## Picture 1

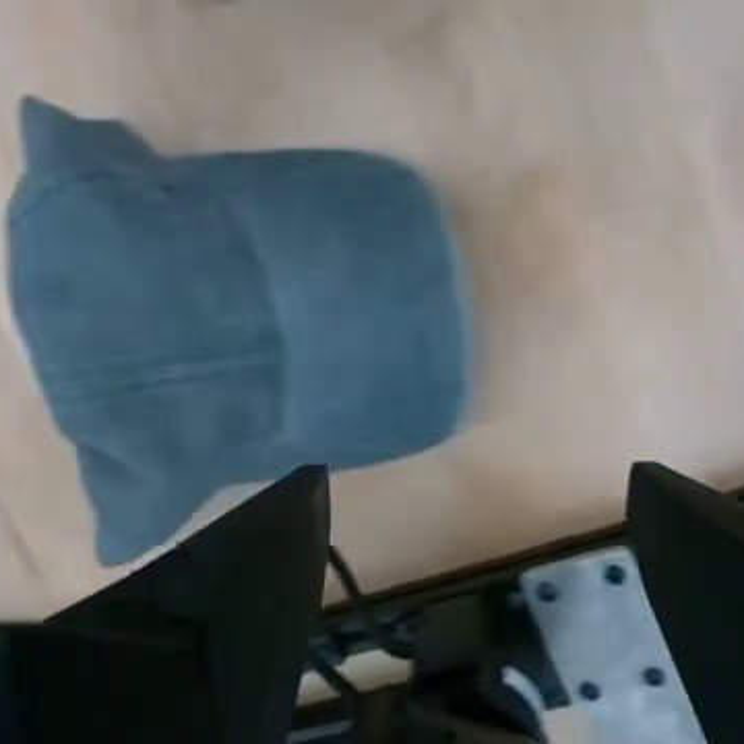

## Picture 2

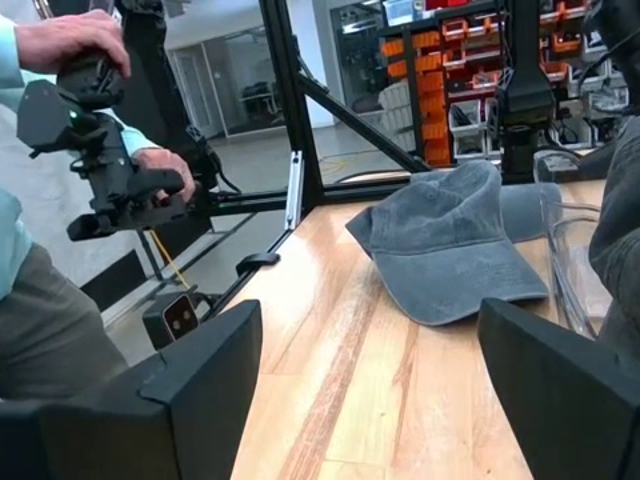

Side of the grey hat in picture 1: left.
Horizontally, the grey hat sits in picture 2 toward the right.
